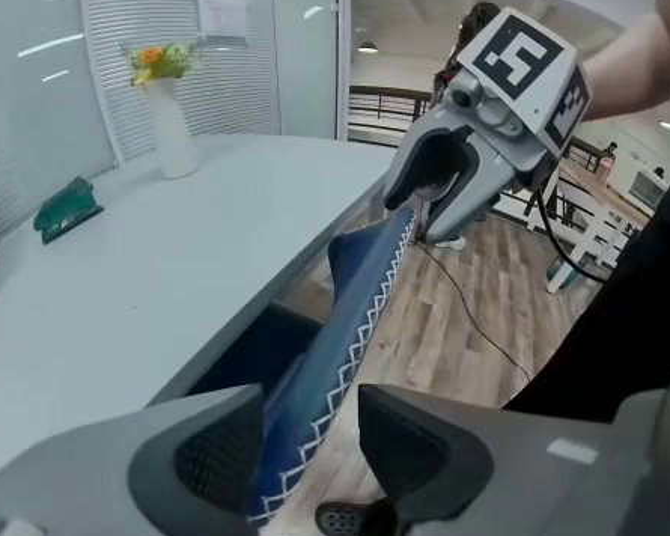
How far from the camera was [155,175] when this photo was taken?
0.490 metres

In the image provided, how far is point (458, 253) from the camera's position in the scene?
1536mm

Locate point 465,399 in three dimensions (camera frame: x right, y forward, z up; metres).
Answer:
(0.562, 0.807, -0.546)

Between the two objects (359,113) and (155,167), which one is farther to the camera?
(359,113)

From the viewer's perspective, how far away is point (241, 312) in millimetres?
197

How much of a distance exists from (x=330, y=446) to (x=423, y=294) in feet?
2.955

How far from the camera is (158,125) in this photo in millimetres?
375

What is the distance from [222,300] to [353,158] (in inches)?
19.46

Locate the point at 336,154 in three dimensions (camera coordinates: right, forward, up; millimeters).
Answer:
(8, 577, 308)

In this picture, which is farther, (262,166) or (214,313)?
(262,166)

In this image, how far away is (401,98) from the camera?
1947mm

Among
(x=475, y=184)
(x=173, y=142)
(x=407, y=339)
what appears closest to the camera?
(x=475, y=184)

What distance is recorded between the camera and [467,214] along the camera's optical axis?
0.565ft

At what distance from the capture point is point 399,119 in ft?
6.799

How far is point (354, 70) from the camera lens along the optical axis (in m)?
2.246

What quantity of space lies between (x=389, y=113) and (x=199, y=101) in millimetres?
1891

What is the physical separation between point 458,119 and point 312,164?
38.5 cm

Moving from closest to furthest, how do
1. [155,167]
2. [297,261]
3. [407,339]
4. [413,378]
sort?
1. [297,261]
2. [155,167]
3. [413,378]
4. [407,339]

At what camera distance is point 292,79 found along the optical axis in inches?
54.46

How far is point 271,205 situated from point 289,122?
5.256 ft

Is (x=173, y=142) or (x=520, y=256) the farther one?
(x=520, y=256)

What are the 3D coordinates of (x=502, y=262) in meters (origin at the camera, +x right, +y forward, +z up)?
(1.238, 1.492, 0.046)

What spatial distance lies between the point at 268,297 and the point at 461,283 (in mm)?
1377
